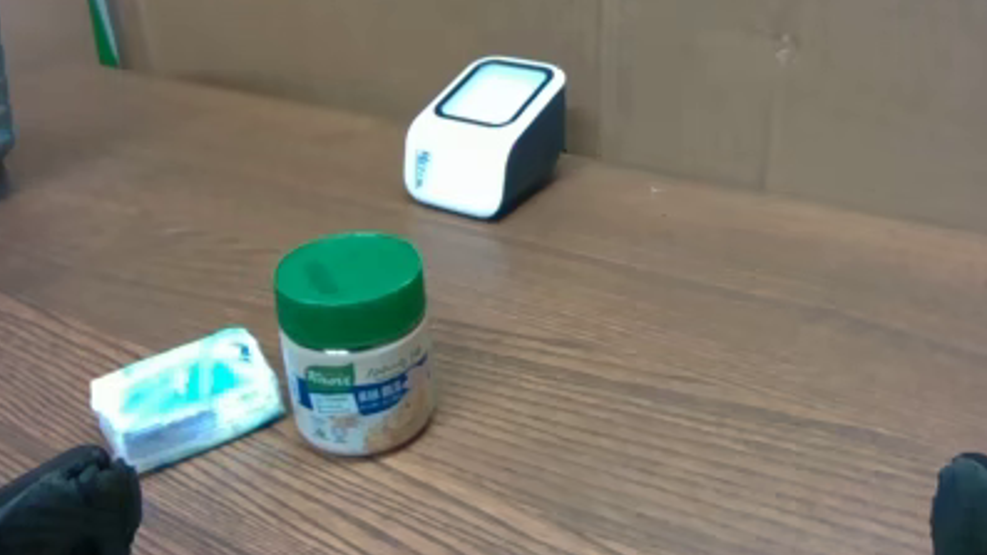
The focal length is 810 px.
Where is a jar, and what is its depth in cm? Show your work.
Pixel: (349, 277)
Endpoints: (343, 234), (368, 454)
Apparent size = √((368 - 343)² + (454 - 234)²) = 221 px
Physical size ≈ 10.1 cm
Depth = focal length · physical size / apparent size = 810 · 10.1 / 221 = 37.0 cm
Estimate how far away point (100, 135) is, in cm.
76.9
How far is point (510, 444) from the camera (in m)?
0.38
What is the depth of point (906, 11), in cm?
55.5
